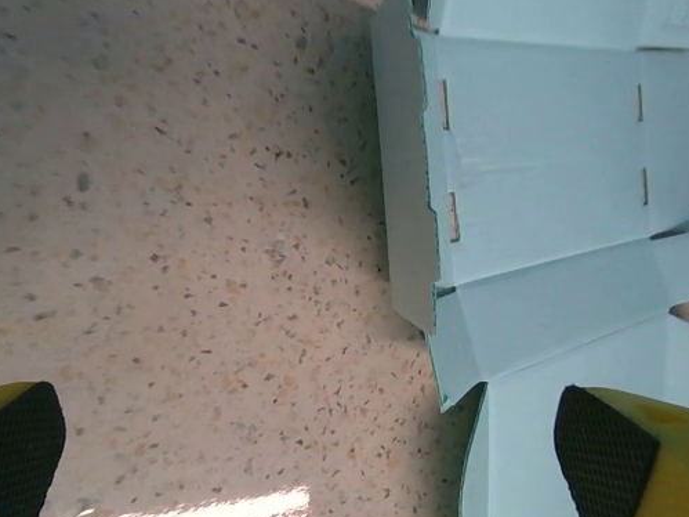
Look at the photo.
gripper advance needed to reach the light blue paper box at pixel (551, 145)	172 mm
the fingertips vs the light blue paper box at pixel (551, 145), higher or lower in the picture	lower
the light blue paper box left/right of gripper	right
